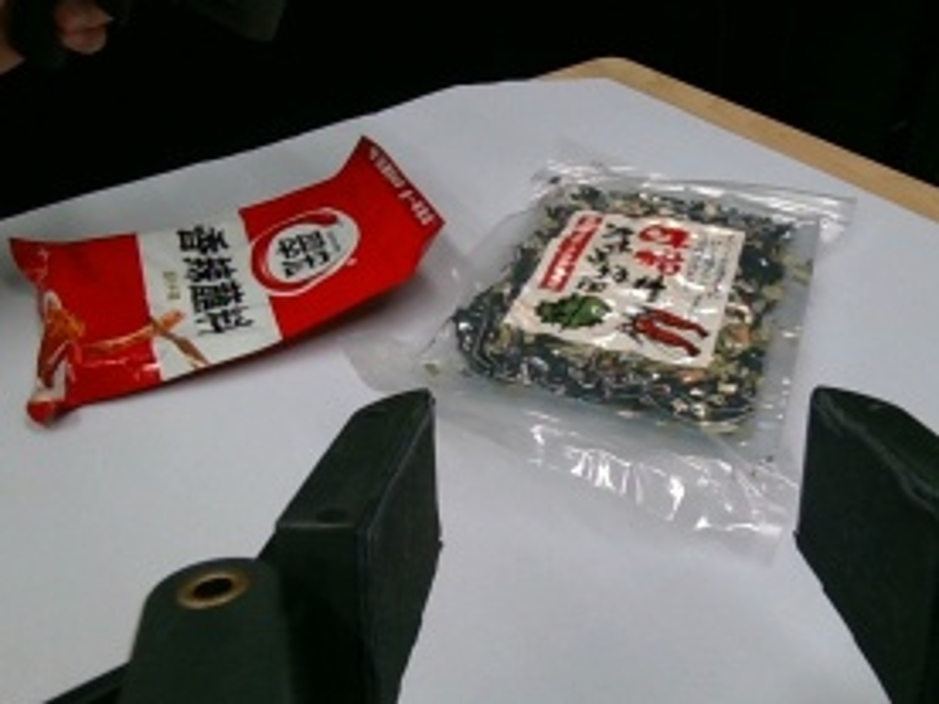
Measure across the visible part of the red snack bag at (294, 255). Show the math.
Actual size ≈ 19.7 cm
Edge pixels: (46, 326), (436, 216)
Size in pixels = sqrt((436 - 46)^2 + (326 - 216)^2) = 405 px
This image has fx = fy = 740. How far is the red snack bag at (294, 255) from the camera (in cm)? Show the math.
Depth = focal length * actual size / size in pixels = 740 * 19.7 / 405 = 36.0 cm
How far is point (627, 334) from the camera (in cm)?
34.8
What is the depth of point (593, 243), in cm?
40.9
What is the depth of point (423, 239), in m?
0.385
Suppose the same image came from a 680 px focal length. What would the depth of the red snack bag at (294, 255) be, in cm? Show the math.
Depth = focal length * actual size / size in pixels = 680 * 19.7 / 405 = 33.1 cm
